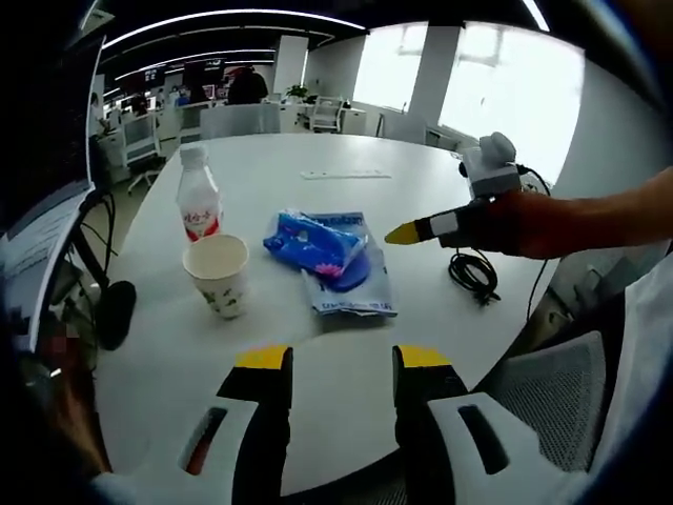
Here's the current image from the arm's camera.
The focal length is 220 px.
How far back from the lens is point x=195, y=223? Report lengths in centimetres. Close to 20.7 centimetres.
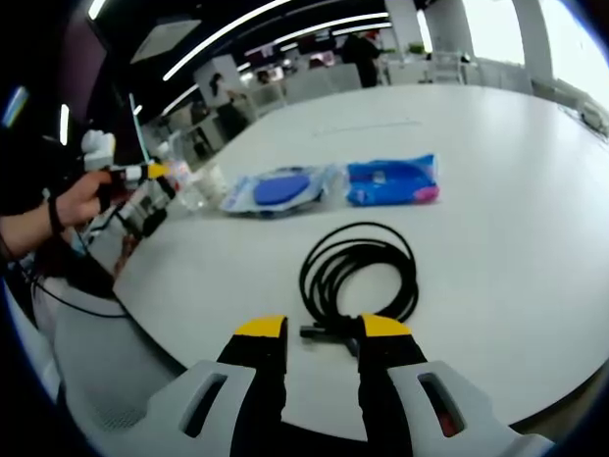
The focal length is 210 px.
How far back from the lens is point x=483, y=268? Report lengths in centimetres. Close to 14.6 centimetres.
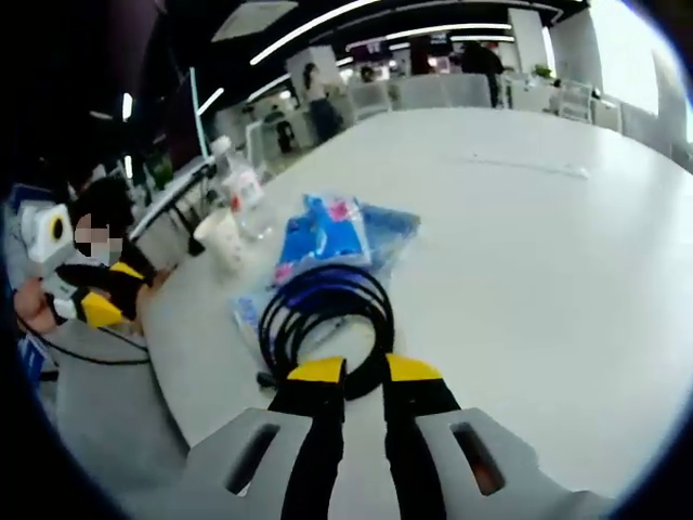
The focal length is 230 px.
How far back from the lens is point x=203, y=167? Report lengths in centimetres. Close to 38.5 centimetres.
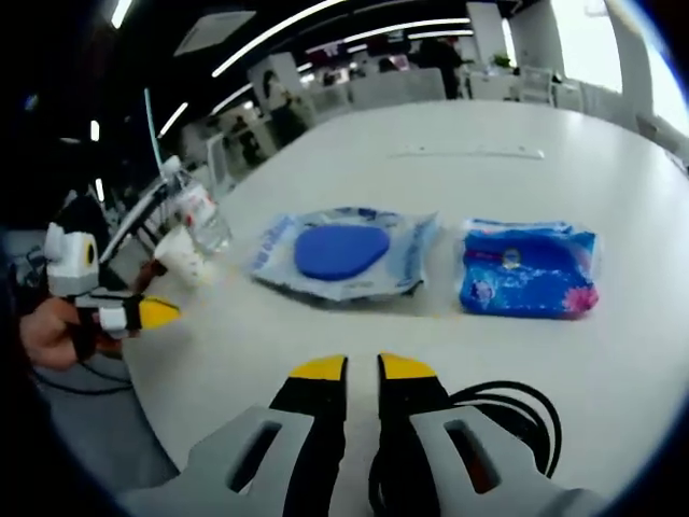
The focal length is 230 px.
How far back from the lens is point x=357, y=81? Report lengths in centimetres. Close to 86.3 centimetres.
